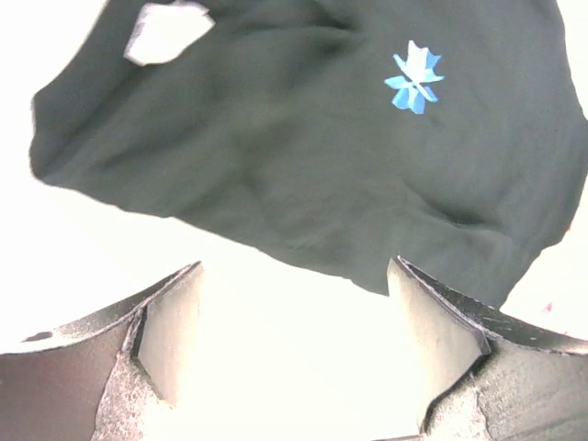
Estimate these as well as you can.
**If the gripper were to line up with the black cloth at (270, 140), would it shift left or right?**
left

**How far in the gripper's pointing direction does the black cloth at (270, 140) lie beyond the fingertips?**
132 mm

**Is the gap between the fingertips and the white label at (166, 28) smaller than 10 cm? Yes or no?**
no

